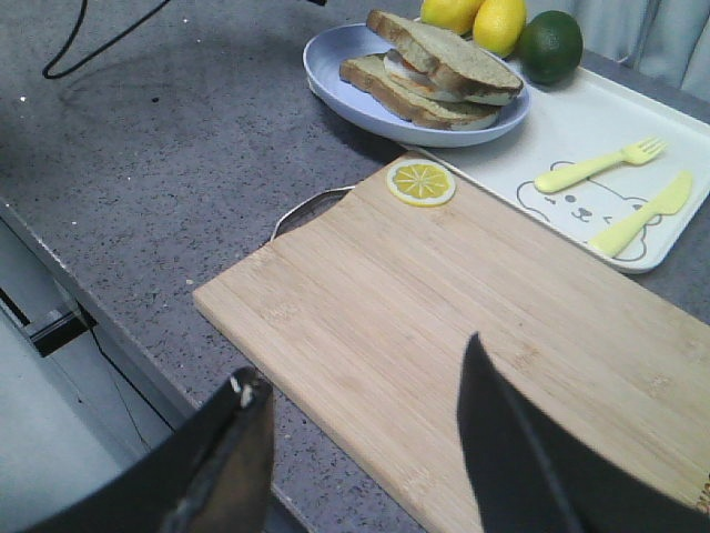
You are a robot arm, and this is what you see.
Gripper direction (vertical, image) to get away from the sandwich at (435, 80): down.
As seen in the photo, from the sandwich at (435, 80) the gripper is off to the left.
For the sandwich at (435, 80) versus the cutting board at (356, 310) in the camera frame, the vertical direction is up.
